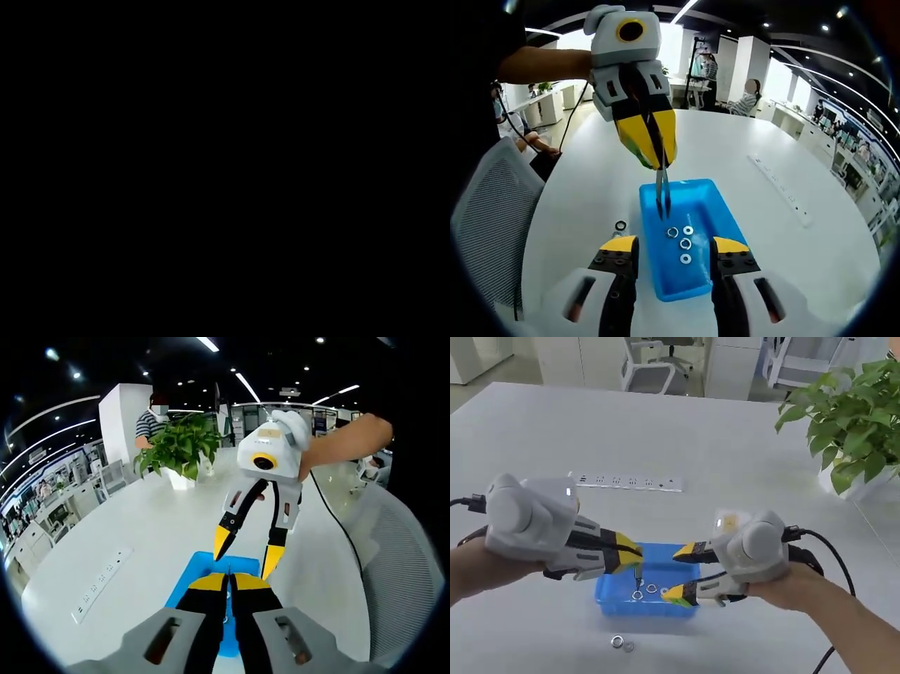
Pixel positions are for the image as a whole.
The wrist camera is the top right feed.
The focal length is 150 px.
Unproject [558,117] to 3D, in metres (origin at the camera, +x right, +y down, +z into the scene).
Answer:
(-2.606, -1.201, 2.354)

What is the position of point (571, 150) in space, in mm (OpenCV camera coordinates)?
(-312, -66, 365)

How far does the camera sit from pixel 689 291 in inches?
4.39

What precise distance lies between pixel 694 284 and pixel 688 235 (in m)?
0.080

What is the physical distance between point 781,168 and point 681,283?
0.461m

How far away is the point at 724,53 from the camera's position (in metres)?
3.043

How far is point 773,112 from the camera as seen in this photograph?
7.819ft

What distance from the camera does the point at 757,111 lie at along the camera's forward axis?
3.363m

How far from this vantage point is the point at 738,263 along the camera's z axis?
2.69 inches

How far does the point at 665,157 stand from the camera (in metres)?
0.117

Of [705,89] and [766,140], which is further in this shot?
[705,89]

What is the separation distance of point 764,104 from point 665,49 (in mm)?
2800

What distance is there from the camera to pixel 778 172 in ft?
1.274

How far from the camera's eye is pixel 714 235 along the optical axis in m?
0.217

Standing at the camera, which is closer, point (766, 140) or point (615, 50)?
point (615, 50)

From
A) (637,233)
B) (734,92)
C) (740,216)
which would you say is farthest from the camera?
(734,92)

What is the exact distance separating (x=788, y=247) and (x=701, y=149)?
0.351 meters
